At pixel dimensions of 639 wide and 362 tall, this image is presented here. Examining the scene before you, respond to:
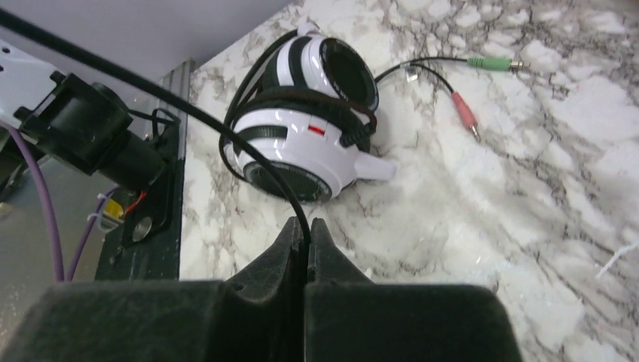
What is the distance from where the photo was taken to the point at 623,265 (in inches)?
6.43

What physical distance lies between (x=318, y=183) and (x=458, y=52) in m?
0.190

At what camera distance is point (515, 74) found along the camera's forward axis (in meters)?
0.255

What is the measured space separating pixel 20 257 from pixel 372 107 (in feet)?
1.958

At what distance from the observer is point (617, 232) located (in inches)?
6.75

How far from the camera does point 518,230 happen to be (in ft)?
0.640

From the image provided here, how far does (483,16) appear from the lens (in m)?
0.306

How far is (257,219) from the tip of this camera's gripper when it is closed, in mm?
165

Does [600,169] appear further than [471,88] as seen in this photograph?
No

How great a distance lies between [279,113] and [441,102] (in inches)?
5.79

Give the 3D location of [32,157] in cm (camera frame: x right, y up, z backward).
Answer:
(-28.5, 2.5, -31.8)

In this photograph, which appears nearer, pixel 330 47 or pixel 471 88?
pixel 330 47

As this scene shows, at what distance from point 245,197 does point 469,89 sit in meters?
0.228

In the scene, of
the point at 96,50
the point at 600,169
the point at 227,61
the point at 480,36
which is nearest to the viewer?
the point at 600,169

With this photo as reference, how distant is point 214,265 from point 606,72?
339mm

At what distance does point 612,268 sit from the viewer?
165 mm

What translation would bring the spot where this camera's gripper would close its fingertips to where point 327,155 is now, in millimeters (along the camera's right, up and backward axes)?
(9, 36, -61)

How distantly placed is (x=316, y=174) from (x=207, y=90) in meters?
0.370

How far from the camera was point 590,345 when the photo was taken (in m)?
0.154

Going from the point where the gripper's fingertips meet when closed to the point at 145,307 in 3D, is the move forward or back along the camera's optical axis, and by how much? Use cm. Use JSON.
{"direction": "back", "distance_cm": 11.7}

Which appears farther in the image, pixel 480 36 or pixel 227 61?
pixel 227 61

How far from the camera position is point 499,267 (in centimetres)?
18.9

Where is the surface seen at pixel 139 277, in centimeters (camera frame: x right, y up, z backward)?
(-19.0, -9.9, -33.9)

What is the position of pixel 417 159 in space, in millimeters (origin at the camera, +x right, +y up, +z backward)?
(76, 18, -256)

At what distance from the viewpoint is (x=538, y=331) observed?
165 millimetres

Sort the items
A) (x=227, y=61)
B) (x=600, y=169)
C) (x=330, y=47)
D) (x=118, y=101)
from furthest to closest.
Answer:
(x=227, y=61) > (x=118, y=101) > (x=330, y=47) > (x=600, y=169)

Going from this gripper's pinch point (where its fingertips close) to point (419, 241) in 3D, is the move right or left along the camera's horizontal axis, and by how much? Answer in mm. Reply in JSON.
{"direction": "right", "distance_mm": 71}
